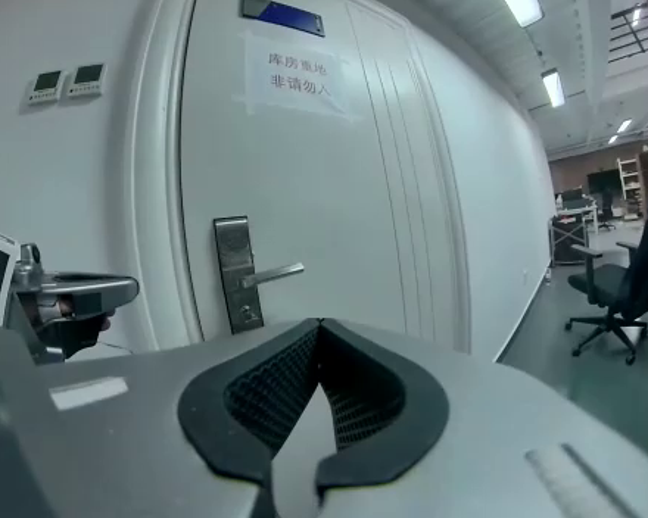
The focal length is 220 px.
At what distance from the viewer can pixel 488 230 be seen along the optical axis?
3.438 ft

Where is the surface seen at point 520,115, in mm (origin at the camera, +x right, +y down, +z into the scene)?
(2487, -1666, 1842)

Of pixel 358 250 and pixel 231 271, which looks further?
pixel 358 250

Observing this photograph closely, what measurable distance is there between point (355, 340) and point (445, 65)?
1.56 meters

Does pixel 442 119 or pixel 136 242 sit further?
pixel 442 119

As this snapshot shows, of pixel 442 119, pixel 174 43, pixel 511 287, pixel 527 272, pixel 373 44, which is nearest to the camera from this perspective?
pixel 174 43

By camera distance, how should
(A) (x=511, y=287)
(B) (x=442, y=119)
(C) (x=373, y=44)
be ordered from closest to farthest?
(C) (x=373, y=44), (B) (x=442, y=119), (A) (x=511, y=287)

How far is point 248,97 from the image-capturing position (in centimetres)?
41.6

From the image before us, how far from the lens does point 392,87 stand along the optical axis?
25.49 inches

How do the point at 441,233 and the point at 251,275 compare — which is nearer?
the point at 251,275

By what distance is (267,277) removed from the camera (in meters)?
0.42

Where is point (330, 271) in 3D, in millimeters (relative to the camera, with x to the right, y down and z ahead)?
(16, 31, 554)

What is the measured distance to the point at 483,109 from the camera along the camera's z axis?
1137 mm

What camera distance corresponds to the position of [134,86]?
0.28 meters

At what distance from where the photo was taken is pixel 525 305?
1525 millimetres

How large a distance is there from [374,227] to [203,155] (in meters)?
0.47

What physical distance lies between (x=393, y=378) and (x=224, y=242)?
1.372 feet

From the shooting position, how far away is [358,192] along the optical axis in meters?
0.58

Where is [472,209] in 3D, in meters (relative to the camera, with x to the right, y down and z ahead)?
(0.719, -0.216, 0.940)

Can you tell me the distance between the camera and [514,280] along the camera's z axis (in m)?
1.33

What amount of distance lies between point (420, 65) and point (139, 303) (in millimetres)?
1297

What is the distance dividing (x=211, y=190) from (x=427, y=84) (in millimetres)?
1003

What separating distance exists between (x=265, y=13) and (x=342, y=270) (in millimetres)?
778
